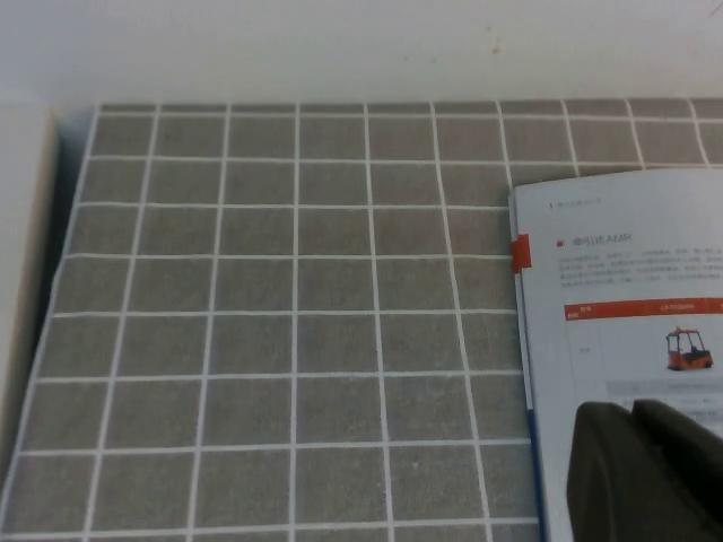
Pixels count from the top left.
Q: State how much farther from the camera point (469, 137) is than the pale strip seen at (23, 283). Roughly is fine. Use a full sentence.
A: Point (469, 137) is more remote from the camera than the pale strip seen at (23, 283) by 3 inches.
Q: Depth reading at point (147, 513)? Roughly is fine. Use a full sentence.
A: The camera sees point (147, 513) at a depth of 13 inches.
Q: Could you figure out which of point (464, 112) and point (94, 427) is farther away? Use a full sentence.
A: Comparing how far point (464, 112) and point (94, 427) are from the camera, the farther is point (464, 112).
